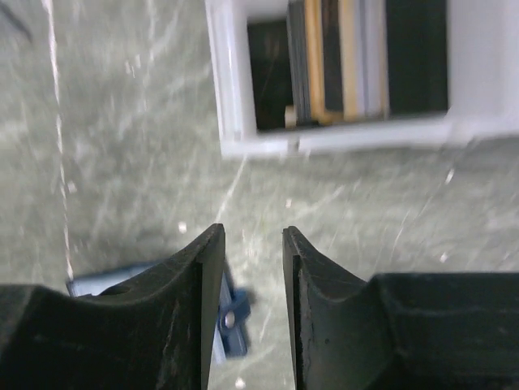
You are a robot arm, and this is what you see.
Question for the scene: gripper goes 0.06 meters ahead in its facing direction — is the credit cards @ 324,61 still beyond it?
Yes.
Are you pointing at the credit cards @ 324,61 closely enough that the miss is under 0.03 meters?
No.
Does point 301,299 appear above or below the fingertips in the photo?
Below.
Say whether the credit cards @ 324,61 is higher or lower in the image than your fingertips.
Higher.
